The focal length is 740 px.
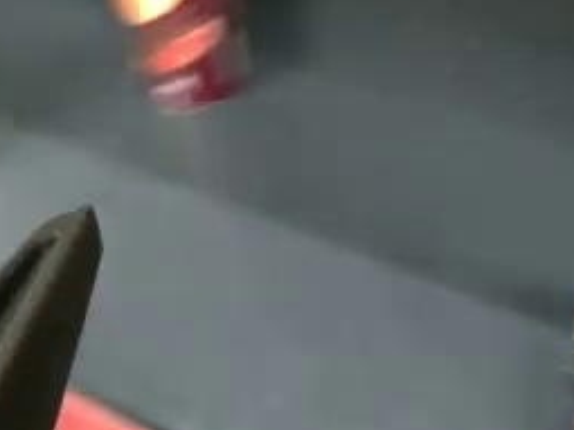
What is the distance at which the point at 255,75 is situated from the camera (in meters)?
0.53

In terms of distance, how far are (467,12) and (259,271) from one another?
217 mm

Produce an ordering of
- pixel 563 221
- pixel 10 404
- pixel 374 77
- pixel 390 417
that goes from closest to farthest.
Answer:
1. pixel 10 404
2. pixel 390 417
3. pixel 563 221
4. pixel 374 77

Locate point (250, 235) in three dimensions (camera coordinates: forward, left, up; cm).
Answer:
(43.4, 2.1, -1.2)

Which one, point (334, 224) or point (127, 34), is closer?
point (334, 224)

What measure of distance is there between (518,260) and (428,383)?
9.7 centimetres

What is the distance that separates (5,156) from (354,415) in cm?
28.7

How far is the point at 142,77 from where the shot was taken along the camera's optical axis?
535 millimetres

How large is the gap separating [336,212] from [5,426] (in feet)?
1.18

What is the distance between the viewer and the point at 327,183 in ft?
1.50

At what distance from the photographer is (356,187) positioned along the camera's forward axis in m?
0.46

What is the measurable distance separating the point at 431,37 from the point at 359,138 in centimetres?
8.7

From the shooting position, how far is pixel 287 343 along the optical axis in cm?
38.2

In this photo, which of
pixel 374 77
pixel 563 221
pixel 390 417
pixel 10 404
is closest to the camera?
pixel 10 404

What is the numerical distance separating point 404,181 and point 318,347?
0.13m

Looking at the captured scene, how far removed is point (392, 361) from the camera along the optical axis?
37.1 centimetres

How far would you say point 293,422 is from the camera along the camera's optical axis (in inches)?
13.82

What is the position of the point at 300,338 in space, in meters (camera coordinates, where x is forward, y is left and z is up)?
(0.383, -0.007, -0.064)

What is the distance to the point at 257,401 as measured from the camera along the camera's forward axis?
0.36 m

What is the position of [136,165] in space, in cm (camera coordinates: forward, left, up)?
(47.9, 9.5, 3.1)

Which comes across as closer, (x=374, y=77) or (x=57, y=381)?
(x=57, y=381)

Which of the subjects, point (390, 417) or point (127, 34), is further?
point (127, 34)

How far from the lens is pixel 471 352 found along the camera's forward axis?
1.219 ft
